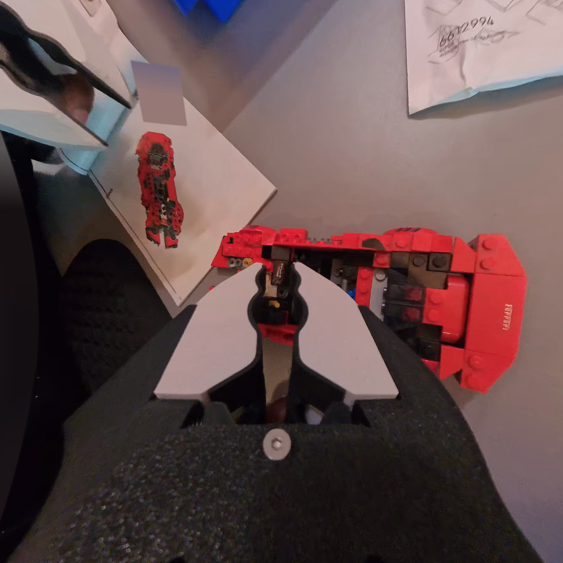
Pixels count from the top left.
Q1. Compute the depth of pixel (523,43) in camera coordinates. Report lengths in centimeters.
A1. 11.0 centimeters

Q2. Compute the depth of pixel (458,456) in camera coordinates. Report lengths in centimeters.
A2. 5.1 centimeters

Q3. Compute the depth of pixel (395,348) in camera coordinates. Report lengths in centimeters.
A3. 7.6 centimeters

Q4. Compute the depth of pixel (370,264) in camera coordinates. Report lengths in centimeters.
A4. 12.5 centimeters

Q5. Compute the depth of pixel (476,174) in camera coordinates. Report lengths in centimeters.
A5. 12.3 centimeters

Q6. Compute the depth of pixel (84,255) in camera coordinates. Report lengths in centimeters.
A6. 23.0 centimeters

